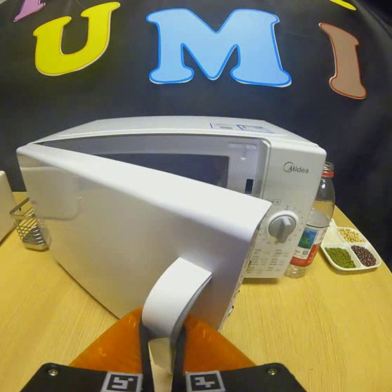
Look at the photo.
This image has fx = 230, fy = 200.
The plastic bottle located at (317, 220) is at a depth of 11.8 in.
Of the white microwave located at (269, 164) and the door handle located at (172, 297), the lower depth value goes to the door handle.
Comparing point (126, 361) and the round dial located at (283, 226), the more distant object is the round dial located at (283, 226).
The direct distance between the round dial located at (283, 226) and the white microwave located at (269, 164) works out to 3.7 in.
